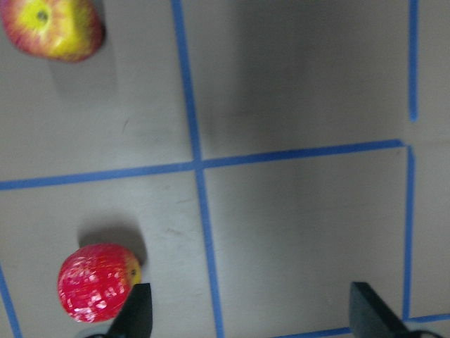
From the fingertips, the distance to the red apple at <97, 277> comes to 22 cm.
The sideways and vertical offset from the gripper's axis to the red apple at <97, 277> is 14 cm left and 7 cm down.
